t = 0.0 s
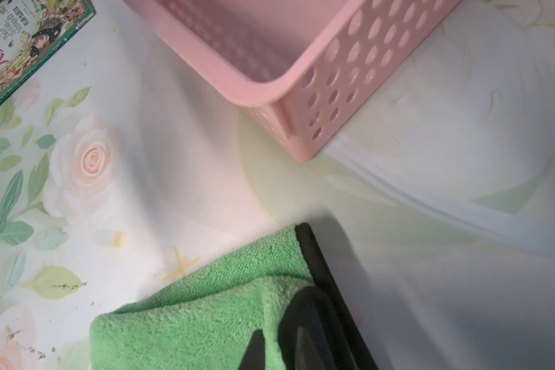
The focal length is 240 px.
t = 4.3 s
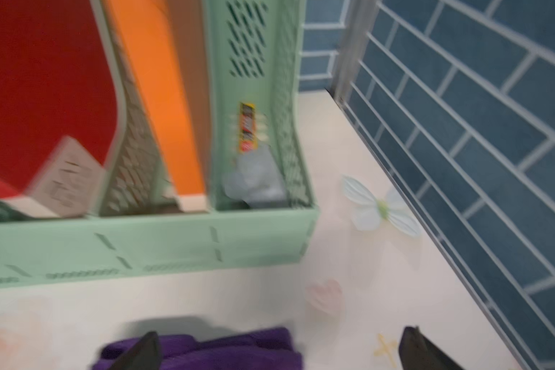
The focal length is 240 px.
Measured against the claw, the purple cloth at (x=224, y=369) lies left.
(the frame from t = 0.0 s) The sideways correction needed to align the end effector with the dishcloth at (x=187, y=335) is 4.9 cm left.
